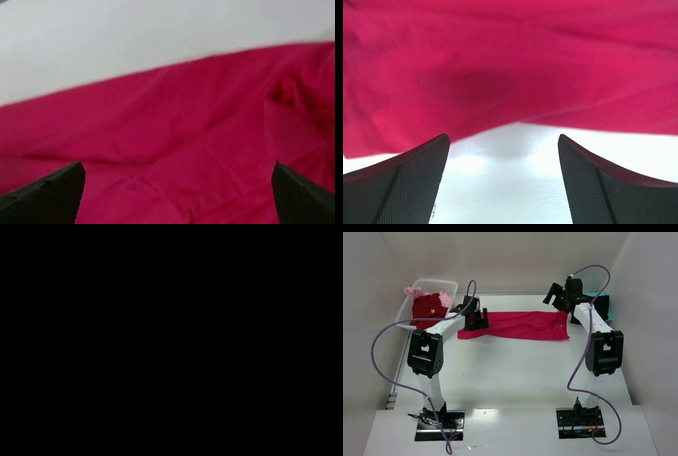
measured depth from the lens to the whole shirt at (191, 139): 30.8 cm
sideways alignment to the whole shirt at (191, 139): right: 0.6 cm
